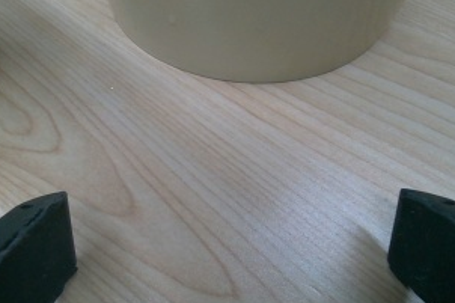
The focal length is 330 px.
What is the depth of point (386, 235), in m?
0.100
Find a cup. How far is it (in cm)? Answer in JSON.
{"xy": [237, 38], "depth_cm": 10.9}
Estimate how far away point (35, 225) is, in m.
0.068
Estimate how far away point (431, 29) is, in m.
0.142
